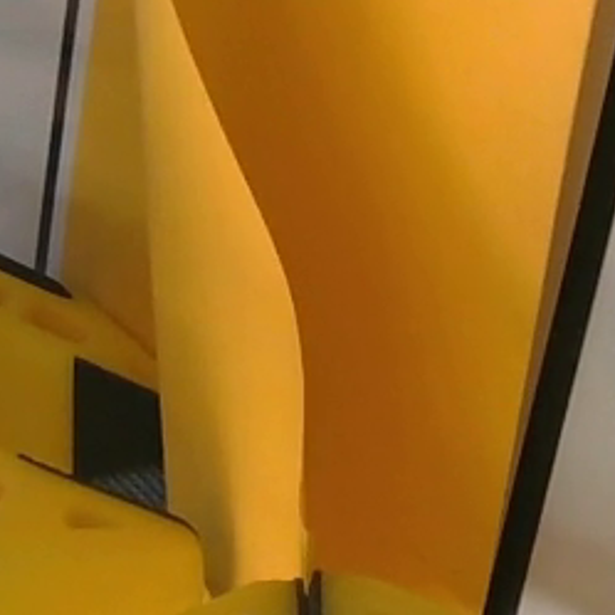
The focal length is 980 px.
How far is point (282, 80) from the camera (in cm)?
12.2
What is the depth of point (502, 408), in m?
0.10
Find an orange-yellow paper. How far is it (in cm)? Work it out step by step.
Location: (366, 23)
Endpoints: (147, 169), (552, 221)
Size in the image = √((552 - 147)² + (221 - 169)²) = 408 px
True size ≈ 4.6 cm
Distance from the camera = focal length · true size / size in the image = 980 · 4.6 / 408 = 11.0 cm
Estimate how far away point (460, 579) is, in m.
0.11
